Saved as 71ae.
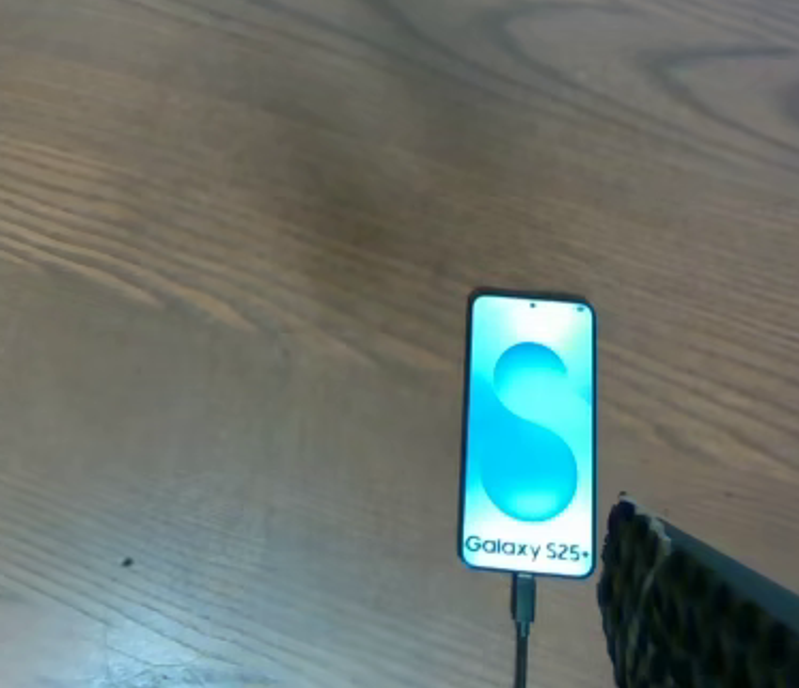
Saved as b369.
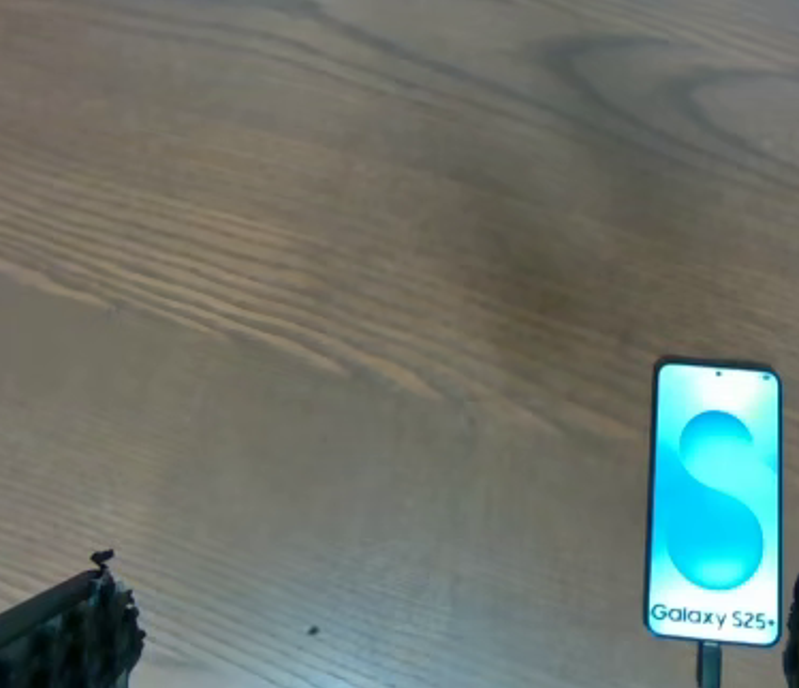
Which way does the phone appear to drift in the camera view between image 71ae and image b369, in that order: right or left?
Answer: Right
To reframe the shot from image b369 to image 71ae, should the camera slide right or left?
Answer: Right
